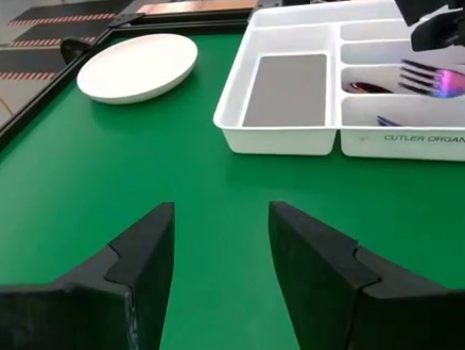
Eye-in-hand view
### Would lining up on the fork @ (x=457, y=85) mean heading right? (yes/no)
yes

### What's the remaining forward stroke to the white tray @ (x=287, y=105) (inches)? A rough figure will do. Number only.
14

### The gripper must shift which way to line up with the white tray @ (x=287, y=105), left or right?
right

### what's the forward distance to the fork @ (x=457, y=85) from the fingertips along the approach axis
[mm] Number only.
210

